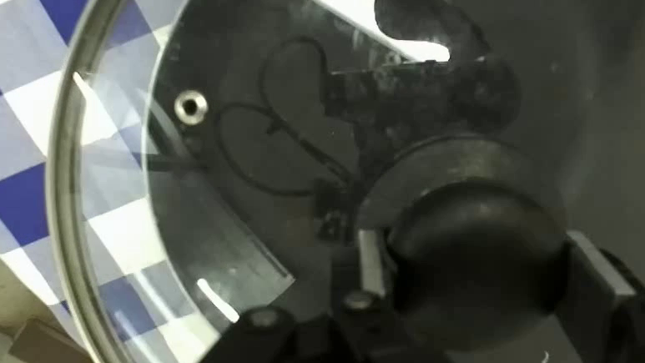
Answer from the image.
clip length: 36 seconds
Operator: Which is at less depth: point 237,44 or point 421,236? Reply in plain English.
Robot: Closer: point 421,236
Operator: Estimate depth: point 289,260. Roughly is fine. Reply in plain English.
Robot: It's about 190mm away.
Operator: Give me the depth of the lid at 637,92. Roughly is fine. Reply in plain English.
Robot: The camera is 172mm from the lid at 637,92.
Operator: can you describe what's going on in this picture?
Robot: a gripper is around the round black knob of a clear glass lid with a metal rim. dark reflections cover much of the glass, and a blue and white checked surface shows on the left.
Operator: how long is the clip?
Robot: the clip is 36 seconds long.
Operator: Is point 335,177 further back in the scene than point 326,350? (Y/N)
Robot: Y
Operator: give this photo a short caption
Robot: gripper at a glass lid's knob
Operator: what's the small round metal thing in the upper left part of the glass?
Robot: it looks like the metal-ringed steam vent hole in the lid.
